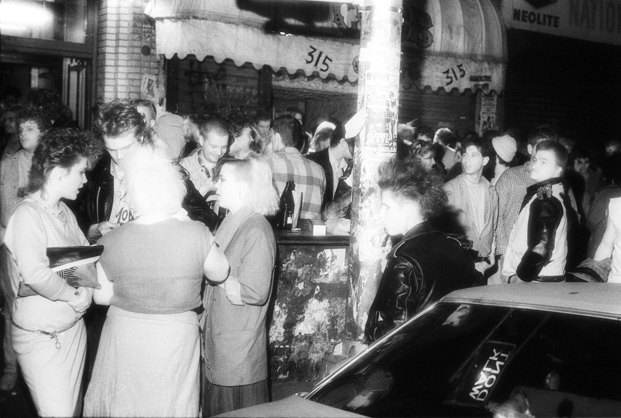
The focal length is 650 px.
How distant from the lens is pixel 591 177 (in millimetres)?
8086

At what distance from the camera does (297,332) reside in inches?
212

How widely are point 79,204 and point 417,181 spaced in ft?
10.2

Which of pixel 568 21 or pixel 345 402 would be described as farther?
pixel 568 21

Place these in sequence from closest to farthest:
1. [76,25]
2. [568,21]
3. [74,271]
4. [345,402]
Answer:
[345,402] → [74,271] → [76,25] → [568,21]

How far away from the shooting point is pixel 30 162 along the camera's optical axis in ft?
16.1

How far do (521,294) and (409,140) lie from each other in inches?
257

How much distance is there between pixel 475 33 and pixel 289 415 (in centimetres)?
845

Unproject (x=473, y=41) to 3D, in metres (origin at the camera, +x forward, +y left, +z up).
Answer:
(9.87, -2.48, 2.56)

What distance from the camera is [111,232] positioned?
3428 millimetres

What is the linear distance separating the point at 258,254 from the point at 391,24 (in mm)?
1837

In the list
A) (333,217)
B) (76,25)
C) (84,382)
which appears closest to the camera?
(84,382)

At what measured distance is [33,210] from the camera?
3.51 metres

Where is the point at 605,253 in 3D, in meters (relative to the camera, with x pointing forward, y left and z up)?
(4.73, -2.16, -0.33)

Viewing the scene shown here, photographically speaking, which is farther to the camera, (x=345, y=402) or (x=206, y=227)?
(x=206, y=227)

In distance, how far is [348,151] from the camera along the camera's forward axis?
730cm

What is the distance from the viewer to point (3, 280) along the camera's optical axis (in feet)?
12.4

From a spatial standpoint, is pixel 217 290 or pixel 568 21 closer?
pixel 217 290

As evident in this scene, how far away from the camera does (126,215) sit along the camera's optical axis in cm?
466

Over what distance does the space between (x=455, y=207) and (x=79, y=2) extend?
5873 millimetres

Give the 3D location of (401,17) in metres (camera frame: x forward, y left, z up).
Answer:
(4.54, -0.64, 1.34)

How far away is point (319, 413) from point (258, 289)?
1235 mm

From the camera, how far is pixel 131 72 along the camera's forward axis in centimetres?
860
